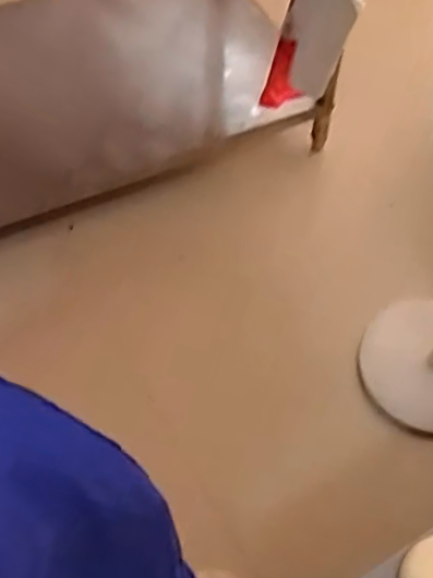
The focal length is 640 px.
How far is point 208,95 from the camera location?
1719mm

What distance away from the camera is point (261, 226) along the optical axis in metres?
1.961

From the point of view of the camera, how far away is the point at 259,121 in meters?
1.622

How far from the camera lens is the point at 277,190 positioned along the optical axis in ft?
6.346

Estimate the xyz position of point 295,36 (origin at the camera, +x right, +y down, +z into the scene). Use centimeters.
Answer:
(17.0, -51.0, 138.0)

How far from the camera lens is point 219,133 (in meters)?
1.707

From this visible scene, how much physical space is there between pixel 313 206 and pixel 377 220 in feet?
0.638

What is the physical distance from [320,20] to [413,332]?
68.9 cm

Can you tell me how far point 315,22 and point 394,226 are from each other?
0.676m

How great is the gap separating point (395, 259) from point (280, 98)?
20.93 inches

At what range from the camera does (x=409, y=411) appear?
1.355m

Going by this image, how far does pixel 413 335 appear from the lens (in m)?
1.450

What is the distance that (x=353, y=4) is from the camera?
1.285m

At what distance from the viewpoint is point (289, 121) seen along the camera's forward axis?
1655mm

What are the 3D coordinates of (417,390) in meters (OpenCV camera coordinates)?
(0.452, 0.228, 1.367)

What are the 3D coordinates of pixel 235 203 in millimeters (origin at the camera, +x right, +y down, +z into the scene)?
(65, -249, 1978)
